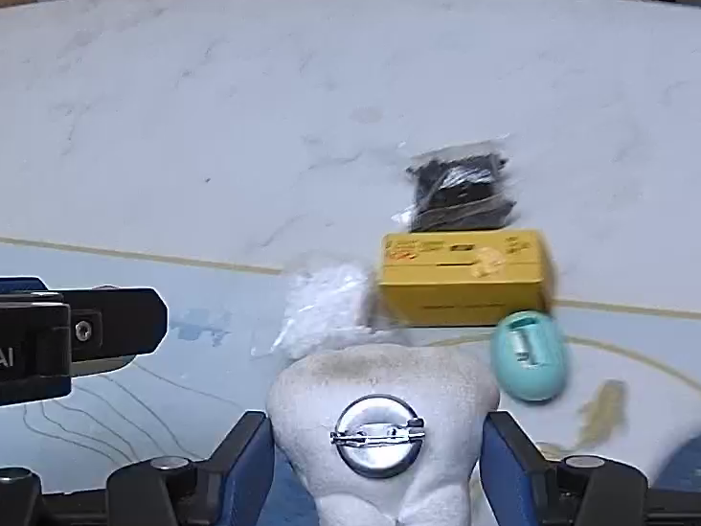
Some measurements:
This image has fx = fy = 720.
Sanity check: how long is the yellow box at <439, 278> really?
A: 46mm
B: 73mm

B

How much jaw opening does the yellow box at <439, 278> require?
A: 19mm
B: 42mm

B

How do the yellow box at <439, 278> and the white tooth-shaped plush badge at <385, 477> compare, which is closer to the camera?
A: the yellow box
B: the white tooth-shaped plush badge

B

